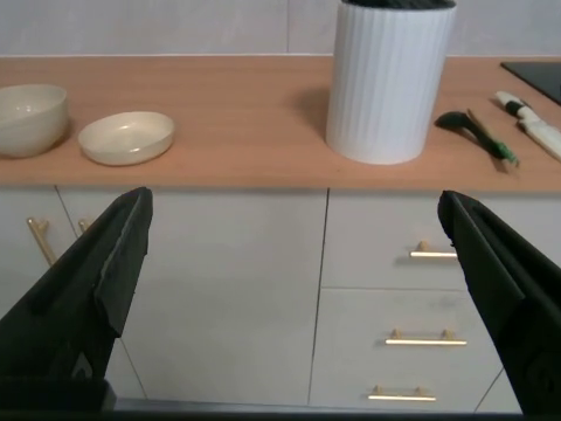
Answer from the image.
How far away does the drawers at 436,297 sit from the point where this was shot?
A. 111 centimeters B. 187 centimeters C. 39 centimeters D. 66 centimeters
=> D
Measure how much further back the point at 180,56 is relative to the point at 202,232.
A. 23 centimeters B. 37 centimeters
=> B
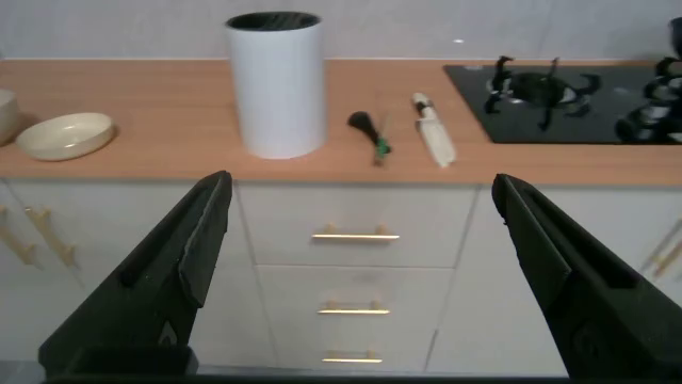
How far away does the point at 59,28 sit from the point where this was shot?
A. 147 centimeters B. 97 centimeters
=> B
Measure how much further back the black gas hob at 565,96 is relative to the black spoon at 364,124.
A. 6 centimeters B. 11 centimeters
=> B
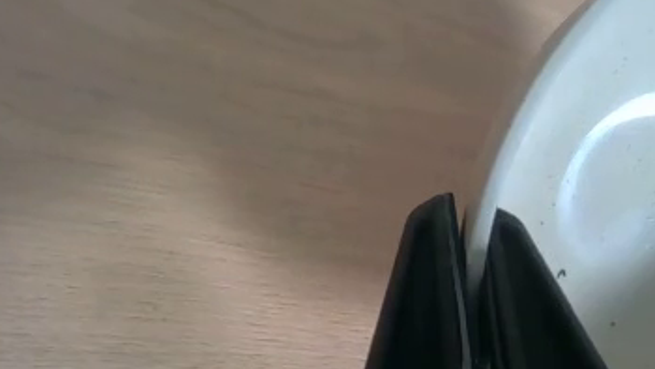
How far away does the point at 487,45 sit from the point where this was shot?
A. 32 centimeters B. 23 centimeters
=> B
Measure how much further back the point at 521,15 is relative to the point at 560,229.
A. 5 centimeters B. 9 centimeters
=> B
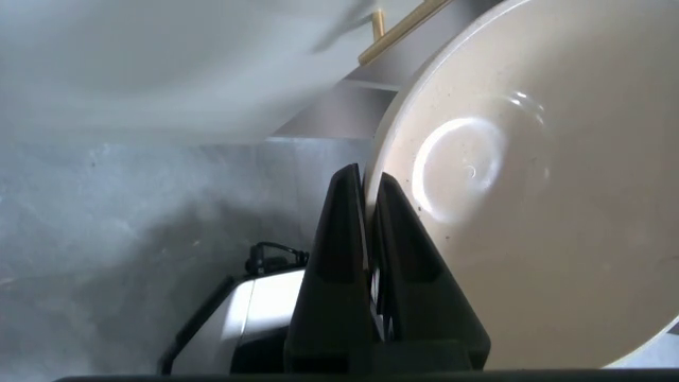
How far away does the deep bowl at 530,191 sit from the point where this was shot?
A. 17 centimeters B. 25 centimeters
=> A
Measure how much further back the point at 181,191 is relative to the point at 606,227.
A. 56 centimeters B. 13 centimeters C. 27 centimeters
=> A
